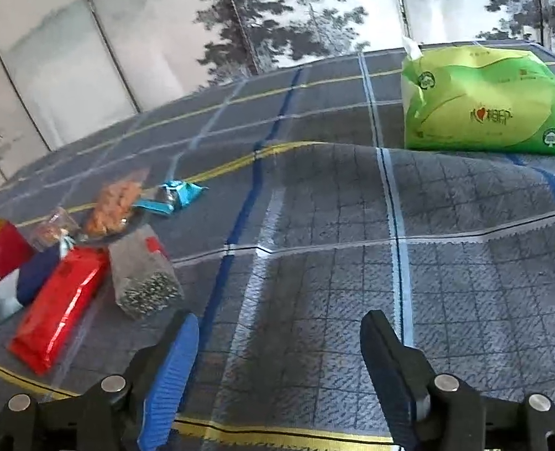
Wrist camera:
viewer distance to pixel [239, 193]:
27 centimeters
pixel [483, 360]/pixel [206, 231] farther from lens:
pixel [206, 231]
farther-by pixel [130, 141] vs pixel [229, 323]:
33 centimeters
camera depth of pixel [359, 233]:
19 centimeters
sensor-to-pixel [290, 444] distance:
11 centimeters
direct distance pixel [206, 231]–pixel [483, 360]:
19 centimeters
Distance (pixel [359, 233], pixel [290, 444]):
12 centimeters
